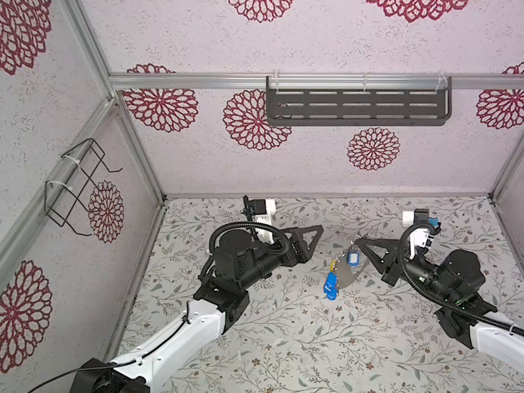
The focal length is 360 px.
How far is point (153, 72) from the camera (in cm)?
94.4
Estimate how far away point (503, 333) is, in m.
0.555
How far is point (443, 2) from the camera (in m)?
0.819
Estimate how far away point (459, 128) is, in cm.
108.7
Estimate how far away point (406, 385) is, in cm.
84.1
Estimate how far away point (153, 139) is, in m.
1.106
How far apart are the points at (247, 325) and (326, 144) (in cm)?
59.8
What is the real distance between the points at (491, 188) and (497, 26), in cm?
56.3
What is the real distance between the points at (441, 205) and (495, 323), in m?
0.713
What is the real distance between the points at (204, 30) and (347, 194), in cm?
66.1
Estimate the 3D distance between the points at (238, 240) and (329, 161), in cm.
65.1
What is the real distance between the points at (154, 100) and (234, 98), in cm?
22.5
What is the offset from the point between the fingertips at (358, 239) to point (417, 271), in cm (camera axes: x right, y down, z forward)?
10.1, 5.7, -5.6
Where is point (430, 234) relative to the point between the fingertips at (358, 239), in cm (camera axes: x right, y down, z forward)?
12.5, -1.1, -5.7
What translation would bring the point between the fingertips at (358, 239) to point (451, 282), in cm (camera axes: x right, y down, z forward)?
14.3, 6.9, -11.1
